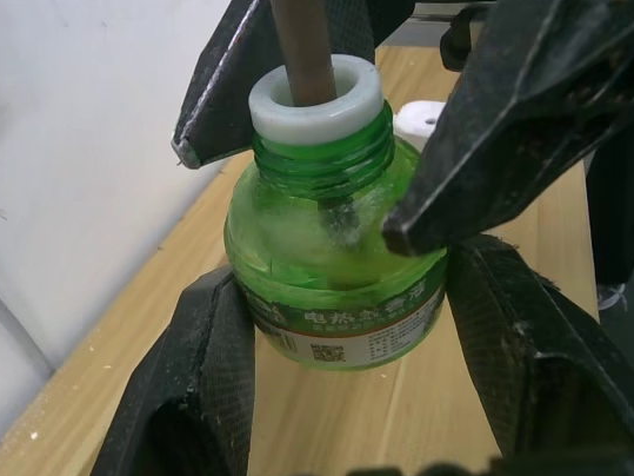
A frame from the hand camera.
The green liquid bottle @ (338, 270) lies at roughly 0.07 metres from the camera.
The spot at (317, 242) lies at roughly 0.07 metres from the camera.
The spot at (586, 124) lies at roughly 0.06 metres from the camera.
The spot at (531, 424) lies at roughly 0.07 metres from the camera.
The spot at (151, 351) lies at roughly 0.07 metres from the camera.
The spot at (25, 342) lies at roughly 0.27 metres from the camera.
